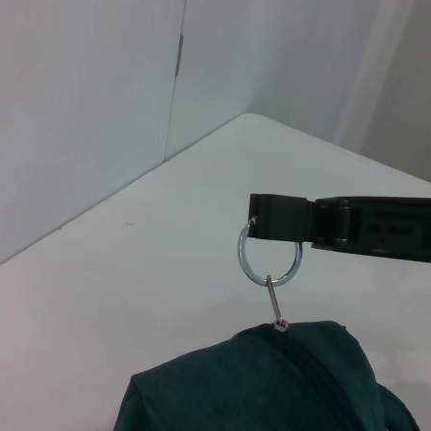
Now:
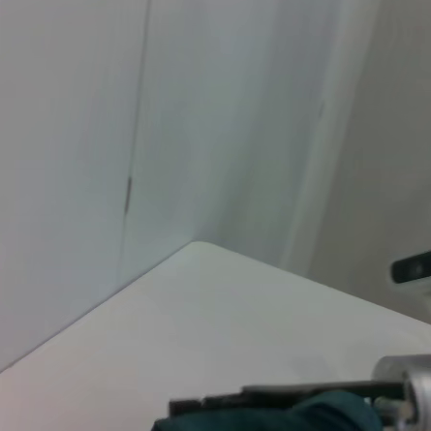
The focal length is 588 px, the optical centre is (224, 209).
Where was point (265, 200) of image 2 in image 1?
[321, 73]
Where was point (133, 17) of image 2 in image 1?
out of view
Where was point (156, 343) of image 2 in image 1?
[205, 214]
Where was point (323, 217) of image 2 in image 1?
[379, 94]
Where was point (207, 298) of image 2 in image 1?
[258, 172]
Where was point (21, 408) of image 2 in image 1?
[73, 270]
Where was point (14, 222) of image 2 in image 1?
[59, 78]
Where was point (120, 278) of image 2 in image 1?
[169, 147]
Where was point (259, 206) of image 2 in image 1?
[313, 79]
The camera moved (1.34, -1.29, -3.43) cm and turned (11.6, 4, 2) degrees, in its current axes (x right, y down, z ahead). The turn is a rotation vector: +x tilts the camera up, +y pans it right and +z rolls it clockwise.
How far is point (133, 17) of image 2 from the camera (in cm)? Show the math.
In image 1: out of view, so can't triangulate
Depth ≈ 51.9 cm
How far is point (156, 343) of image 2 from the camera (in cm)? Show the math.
In image 1: (205, 214)
Lens distortion: small
Corrected for the turn = (205, 214) rotated by (-11.6, -4, -2) degrees = (165, 337)
Disparity in x = 165 − 156 = 9 px, too small to triangulate
Depth ≈ 61.7 cm
